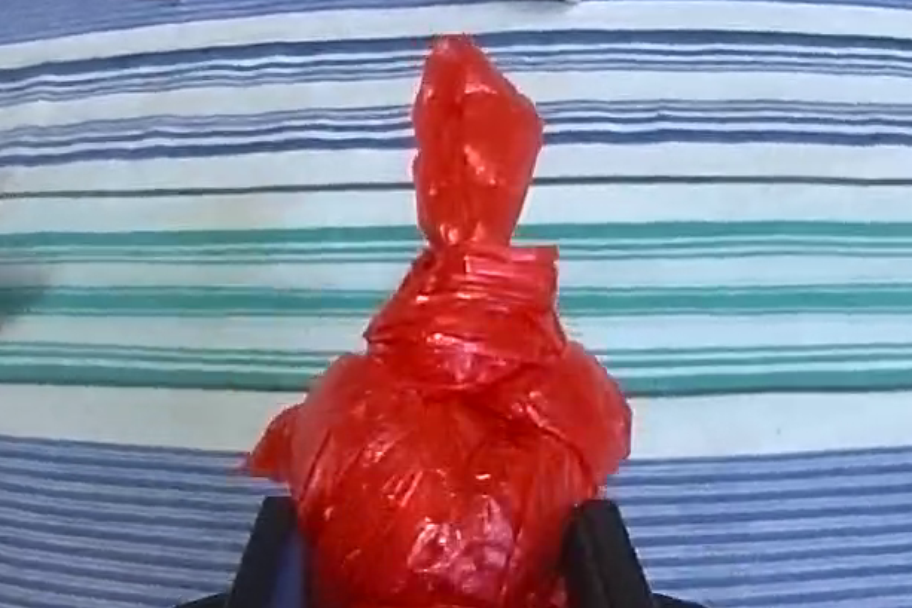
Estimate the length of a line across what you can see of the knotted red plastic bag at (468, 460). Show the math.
Actual size ≈ 5.1 cm
Edges: (264, 432), (607, 479)
Size in the image = √((607 − 264)² + (479 − 432)²) = 346 px
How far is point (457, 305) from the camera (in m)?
0.12
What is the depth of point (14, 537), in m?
0.19
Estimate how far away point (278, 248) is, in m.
0.23
